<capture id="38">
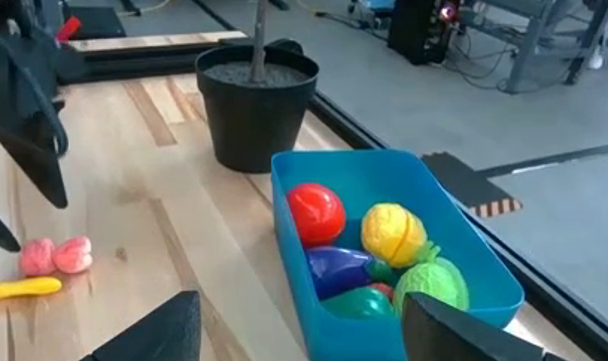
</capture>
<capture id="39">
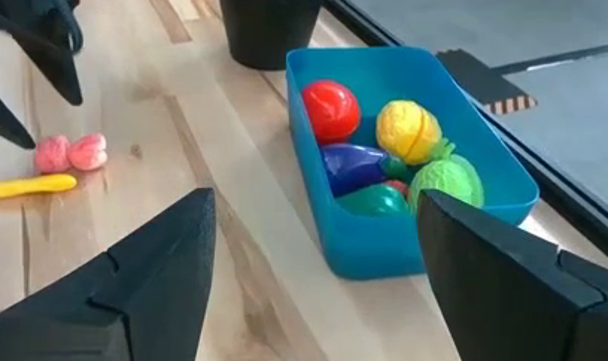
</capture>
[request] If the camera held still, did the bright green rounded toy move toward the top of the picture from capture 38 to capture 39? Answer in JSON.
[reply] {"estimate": "yes"}
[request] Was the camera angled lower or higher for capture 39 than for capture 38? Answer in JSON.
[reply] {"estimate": "lower"}
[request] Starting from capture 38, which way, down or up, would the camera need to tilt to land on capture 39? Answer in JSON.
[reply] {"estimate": "down"}
